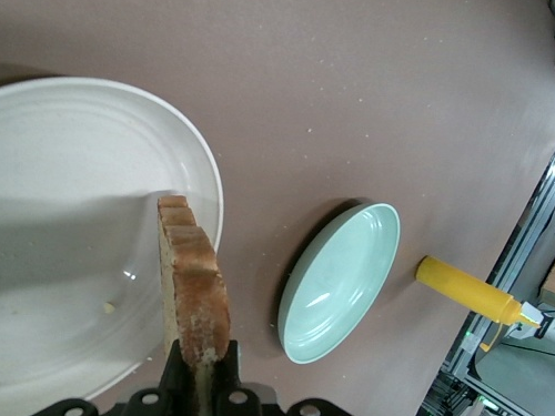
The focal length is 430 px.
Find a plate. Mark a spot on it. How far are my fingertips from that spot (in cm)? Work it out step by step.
Where the fingertips would meet: pixel (204, 364), depth ≈ 16.4 cm
Plate: pixel (340, 274), depth ≈ 51.0 cm
Ahead = object depth − fingertip depth = 51.0 − 16.4 = 34.6 cm
Right of the fingertips ≈ 14.0 cm
Down from the fingertips ≈ 2.3 cm
Straight-line distance = √(ahead² + right² + down²) = √(34.6² + 14.0² + 2.3²) = 37.4 cm
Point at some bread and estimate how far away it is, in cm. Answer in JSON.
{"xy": [197, 313], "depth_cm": 13.3}
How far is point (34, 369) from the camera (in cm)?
25.3
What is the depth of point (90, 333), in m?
0.275
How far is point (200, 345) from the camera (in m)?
0.132
